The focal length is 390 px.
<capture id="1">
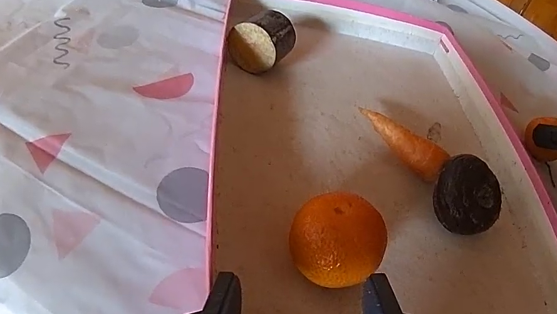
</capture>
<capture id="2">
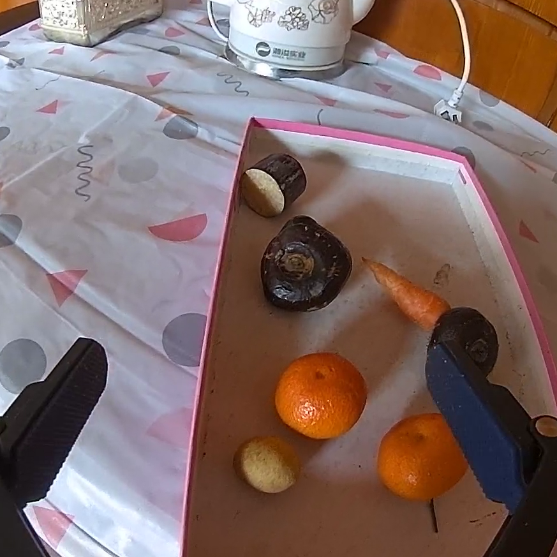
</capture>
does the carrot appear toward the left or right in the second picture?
right
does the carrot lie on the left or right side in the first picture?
right
